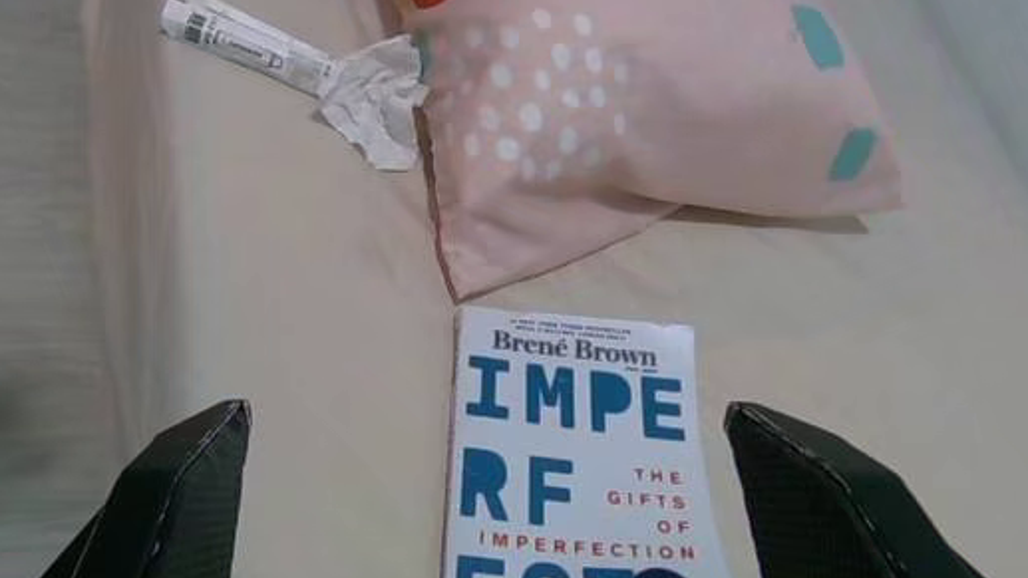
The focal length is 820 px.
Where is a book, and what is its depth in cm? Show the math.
Position in the image: (577, 475)
Edge pixels: (450, 481), (708, 497)
Size in pixels = √((708 - 450)² + (497 - 481)²) = 258 px
True size ≈ 14.8 cm
Distance = focal length × true size / size in pixels = 820 × 14.8 / 258 = 47.0 cm
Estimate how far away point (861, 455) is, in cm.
9.0
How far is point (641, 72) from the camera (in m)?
0.532
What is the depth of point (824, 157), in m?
0.641
